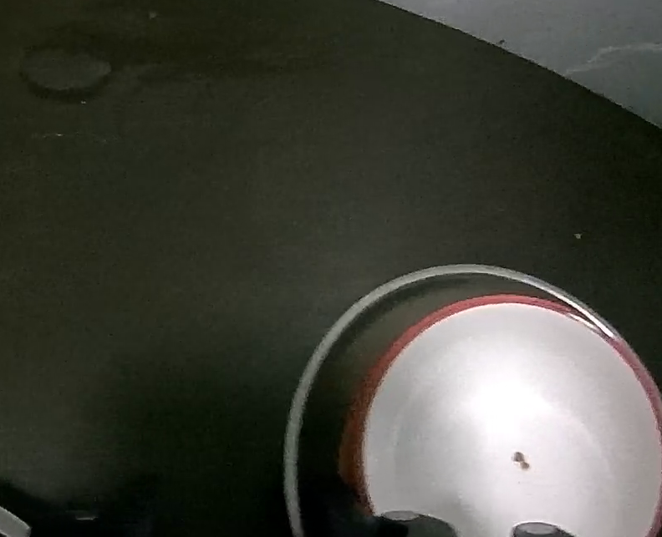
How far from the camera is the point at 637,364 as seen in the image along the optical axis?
173 mm

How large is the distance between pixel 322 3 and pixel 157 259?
0.670ft

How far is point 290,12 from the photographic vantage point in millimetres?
340

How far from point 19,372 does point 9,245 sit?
55mm

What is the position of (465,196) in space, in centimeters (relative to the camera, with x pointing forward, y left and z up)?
(28.4, -6.2, 3.4)

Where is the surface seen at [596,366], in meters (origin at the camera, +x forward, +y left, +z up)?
(0.177, -0.081, -0.027)

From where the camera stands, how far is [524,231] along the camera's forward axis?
0.921 feet

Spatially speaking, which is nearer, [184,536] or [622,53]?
[184,536]

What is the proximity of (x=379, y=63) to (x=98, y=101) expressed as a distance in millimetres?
148

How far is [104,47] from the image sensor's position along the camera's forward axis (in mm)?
297

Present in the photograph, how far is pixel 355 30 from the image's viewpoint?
0.342 meters

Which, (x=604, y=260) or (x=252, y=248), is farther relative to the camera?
(x=604, y=260)

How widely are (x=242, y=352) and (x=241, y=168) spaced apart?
0.287ft

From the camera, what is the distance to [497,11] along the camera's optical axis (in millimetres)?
352

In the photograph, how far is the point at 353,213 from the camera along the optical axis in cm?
26.4

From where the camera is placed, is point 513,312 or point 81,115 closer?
point 513,312

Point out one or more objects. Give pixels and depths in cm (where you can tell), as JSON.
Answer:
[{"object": "steel plate", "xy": [300, 417]}, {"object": "table", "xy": [155, 225], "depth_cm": 24.1}]

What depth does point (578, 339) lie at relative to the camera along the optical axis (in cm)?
17.9
